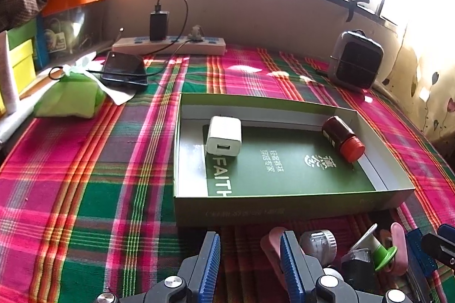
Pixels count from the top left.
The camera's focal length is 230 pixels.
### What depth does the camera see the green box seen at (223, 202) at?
14.8 cm

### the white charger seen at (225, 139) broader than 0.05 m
no

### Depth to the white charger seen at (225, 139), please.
21.1 cm

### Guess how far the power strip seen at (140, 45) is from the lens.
38.5 cm

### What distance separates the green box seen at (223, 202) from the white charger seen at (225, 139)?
8.2 cm

